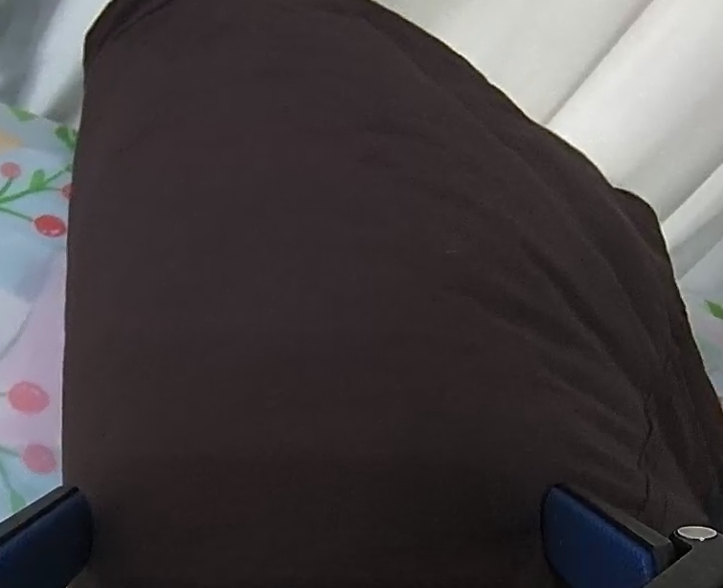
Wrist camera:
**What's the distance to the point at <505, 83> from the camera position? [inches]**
19

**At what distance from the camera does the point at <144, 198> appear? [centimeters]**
20

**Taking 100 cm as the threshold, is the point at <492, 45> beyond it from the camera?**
no

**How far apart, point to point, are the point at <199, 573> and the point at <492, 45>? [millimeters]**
413

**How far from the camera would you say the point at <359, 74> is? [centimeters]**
23

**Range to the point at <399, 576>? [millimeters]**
127

